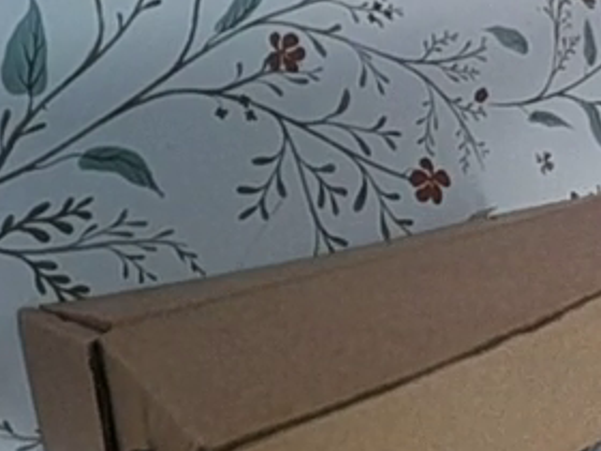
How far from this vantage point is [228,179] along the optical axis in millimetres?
230

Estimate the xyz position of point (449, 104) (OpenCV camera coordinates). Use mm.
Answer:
(59, -46, 283)

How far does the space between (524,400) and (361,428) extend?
0.139 feet

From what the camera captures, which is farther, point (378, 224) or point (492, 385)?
point (378, 224)

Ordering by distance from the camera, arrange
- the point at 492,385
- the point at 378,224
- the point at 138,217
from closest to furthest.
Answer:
the point at 492,385 → the point at 138,217 → the point at 378,224

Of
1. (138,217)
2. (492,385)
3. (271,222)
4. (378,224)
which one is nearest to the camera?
(492,385)

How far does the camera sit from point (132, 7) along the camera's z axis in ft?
0.715

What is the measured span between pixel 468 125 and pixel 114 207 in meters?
0.148

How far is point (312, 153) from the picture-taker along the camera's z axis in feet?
0.810

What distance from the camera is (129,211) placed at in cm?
21.3

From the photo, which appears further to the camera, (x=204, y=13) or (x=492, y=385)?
(x=204, y=13)

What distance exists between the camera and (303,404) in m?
0.090

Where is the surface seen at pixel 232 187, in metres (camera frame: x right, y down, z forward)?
(-0.021, -0.012, 0.231)

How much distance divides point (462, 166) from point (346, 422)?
6.90 inches

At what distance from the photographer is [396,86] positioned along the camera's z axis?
269 mm

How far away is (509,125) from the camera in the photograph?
0.982ft

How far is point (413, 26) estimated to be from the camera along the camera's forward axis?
0.276 metres

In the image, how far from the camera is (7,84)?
0.196 metres

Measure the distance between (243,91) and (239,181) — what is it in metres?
0.030

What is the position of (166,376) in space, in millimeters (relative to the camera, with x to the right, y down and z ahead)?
(-18, 21, 100)

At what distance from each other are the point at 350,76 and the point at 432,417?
152 millimetres

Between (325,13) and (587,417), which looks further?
(325,13)

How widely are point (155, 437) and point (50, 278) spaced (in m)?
0.120
